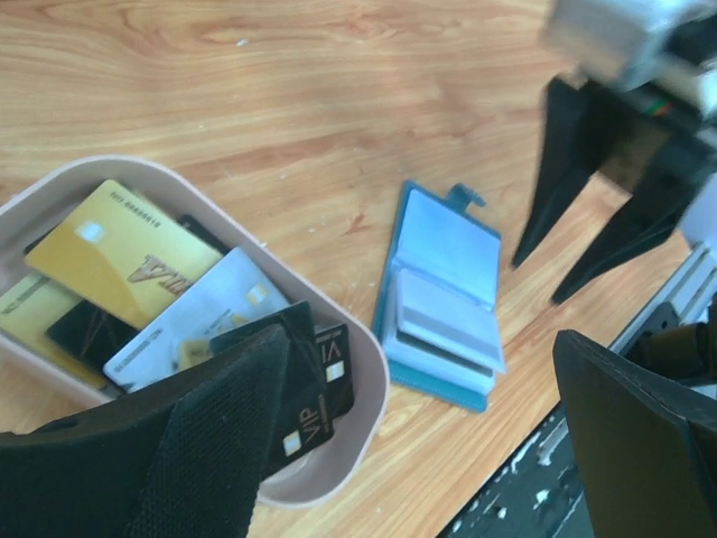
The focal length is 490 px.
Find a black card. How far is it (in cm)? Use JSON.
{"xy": [329, 336], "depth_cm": 26.5}
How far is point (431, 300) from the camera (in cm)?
34.0
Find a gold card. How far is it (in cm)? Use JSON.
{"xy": [119, 252], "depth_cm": 22.4}
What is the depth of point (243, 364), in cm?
11.2
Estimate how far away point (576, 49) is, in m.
0.169
